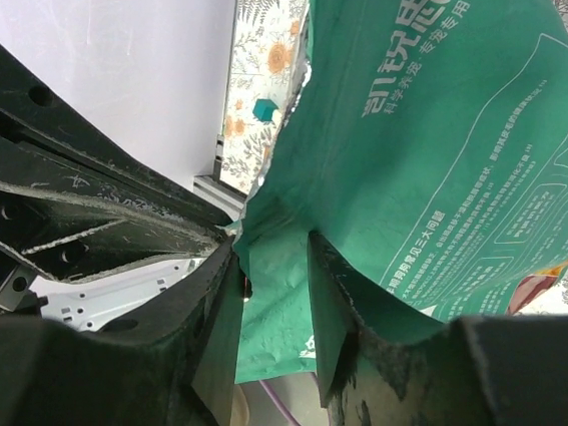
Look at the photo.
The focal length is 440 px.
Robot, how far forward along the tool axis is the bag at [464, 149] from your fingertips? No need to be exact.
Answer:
Along where the gripper points, the separation between its tips and the bag at [464, 149] is 0.04 m.
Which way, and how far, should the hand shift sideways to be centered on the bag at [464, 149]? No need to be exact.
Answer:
Centering the tool tip on the bag at [464, 149] calls for a sideways translation of 0.07 m to the right.
